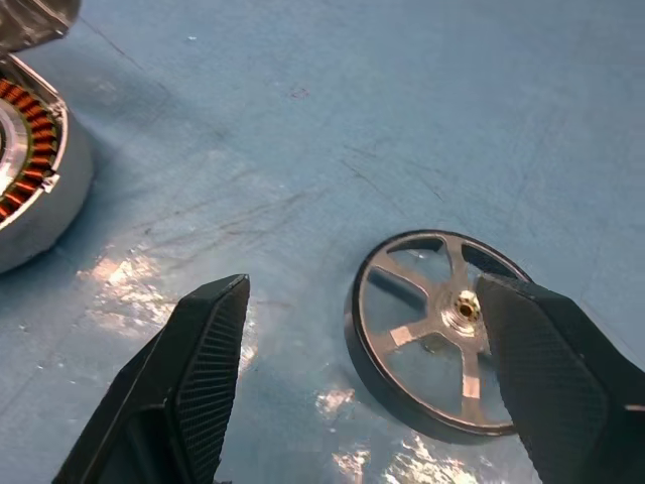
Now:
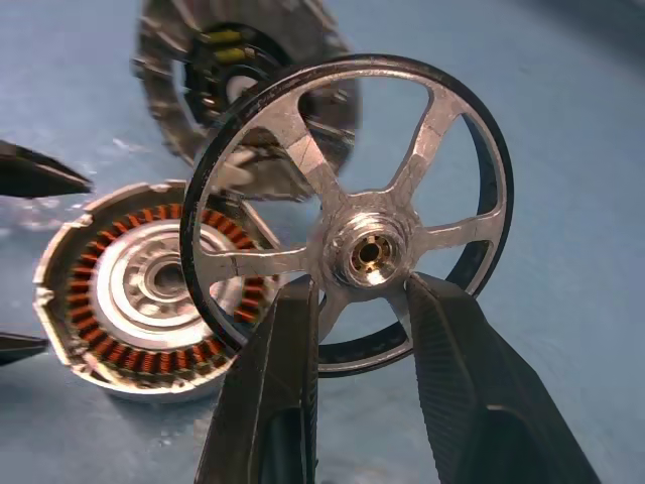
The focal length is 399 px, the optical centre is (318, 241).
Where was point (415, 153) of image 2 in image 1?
moved
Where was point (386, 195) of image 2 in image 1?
moved
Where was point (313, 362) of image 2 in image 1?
on the gripper
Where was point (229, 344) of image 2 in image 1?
on the gripper
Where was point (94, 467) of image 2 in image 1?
out of view
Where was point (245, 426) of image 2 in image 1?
on the gripper
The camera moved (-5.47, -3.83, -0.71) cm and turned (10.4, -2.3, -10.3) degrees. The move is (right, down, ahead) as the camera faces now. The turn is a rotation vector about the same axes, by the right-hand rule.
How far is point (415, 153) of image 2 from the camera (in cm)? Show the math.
Same point in image 1: it moved, so can't triangulate
Depth by eye: about 9.0 cm
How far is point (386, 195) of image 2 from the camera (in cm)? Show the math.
Same point in image 1: it moved, so can't triangulate
Depth by eye: about 9.1 cm
